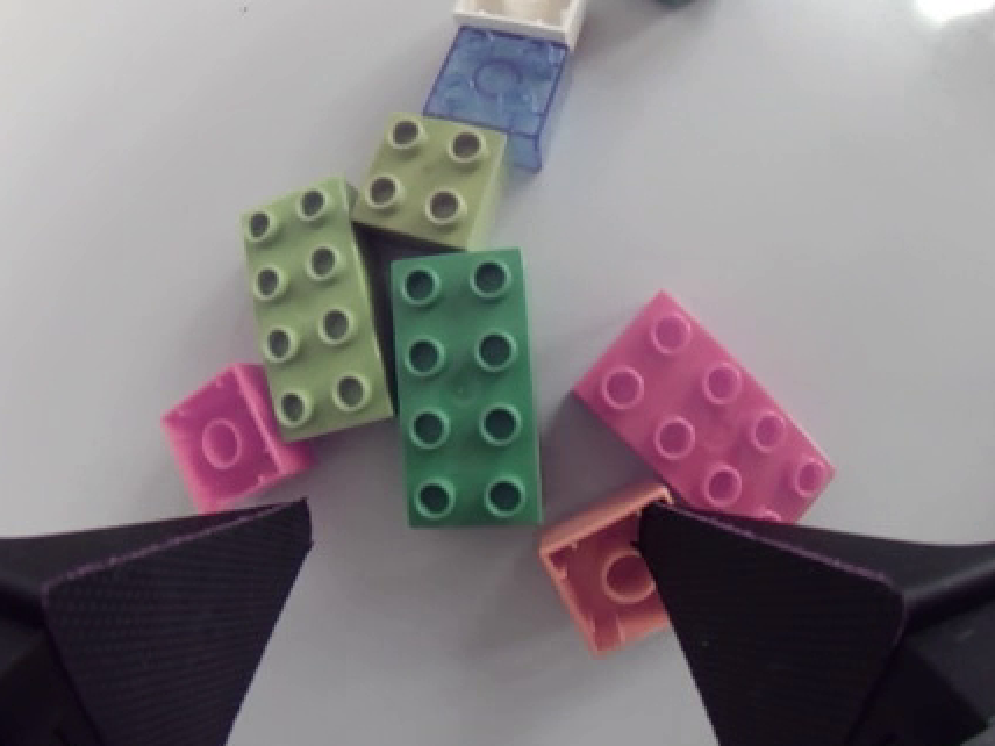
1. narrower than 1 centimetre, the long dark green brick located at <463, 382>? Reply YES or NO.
NO
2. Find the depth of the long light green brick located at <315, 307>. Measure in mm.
123 millimetres
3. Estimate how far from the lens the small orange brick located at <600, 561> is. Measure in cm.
11.4 centimetres
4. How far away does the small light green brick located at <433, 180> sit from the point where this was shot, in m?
0.119 metres
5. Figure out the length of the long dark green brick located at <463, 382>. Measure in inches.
2.4 inches
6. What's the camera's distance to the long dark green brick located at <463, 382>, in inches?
4.6 inches
